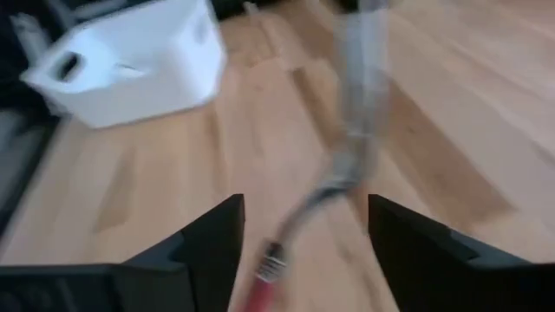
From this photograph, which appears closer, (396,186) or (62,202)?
(396,186)

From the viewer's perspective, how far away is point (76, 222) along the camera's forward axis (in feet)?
0.847

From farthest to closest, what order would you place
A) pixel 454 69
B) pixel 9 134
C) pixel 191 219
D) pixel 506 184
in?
pixel 9 134 > pixel 454 69 > pixel 191 219 > pixel 506 184

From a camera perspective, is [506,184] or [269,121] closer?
[506,184]

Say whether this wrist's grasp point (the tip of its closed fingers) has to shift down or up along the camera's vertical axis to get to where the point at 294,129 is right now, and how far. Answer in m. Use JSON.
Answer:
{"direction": "up", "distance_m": 0.043}

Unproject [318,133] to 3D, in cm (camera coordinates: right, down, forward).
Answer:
(3.2, -2.0, 24.8)

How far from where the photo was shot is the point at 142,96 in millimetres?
310

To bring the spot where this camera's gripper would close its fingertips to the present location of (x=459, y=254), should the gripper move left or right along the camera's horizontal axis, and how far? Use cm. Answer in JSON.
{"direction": "right", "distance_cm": 2.8}

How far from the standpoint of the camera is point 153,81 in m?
0.293

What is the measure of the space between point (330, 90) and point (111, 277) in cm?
26.8

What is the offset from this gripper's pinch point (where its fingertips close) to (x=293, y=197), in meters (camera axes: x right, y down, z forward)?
(-0.002, 0.013, 0.104)

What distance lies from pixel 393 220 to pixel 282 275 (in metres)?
0.114

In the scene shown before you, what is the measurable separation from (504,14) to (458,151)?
19.2 cm

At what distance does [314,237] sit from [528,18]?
0.297 metres

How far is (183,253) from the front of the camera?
6.1 cm

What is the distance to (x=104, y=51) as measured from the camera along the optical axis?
39.9 centimetres

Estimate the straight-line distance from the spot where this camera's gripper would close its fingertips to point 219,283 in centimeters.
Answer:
4.6

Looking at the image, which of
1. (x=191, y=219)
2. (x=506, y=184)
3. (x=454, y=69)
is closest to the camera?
(x=506, y=184)

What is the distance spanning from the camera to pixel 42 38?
0.410 meters

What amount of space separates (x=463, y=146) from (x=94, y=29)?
45.8 cm

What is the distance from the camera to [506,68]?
236mm

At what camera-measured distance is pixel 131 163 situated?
29.2 cm

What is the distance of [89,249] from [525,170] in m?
0.328

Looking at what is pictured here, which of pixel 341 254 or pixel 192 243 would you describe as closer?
pixel 192 243

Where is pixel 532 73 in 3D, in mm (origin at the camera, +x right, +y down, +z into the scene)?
(202, -67, 226)

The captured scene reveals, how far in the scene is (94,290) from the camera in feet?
0.116

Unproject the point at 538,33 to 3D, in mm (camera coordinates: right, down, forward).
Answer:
(231, -111, 253)
